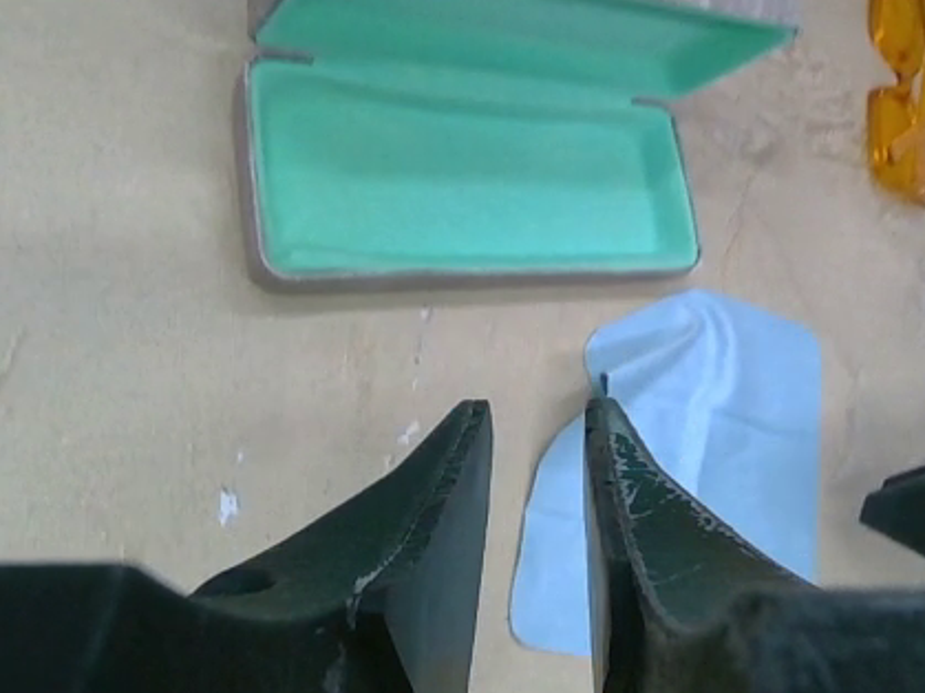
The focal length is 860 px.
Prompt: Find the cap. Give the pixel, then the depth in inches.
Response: Not in frame.

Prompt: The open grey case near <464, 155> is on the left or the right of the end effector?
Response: Left.

